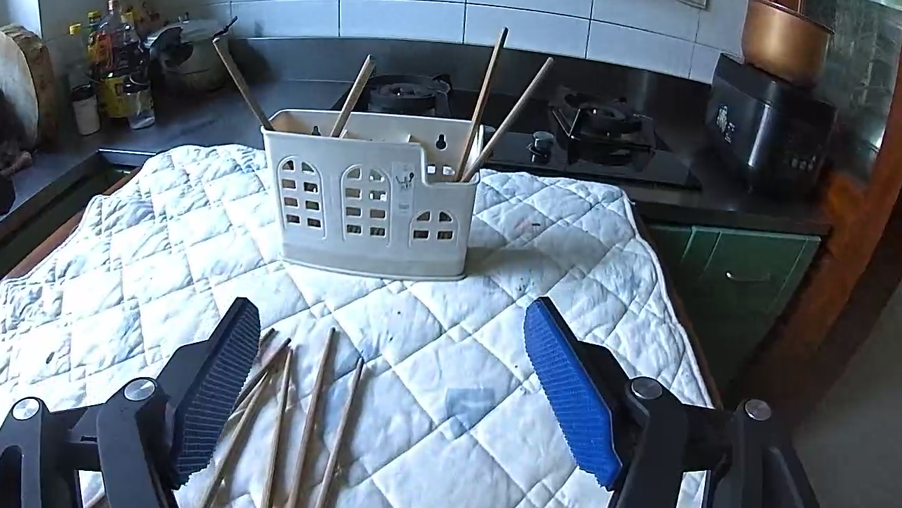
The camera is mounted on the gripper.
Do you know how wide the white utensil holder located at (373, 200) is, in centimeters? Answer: about 18.3 cm
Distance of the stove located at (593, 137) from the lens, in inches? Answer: about 31.0 in
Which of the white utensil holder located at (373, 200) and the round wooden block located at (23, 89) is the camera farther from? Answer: the round wooden block
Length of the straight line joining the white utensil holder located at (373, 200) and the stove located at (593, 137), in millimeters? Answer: about 600 mm
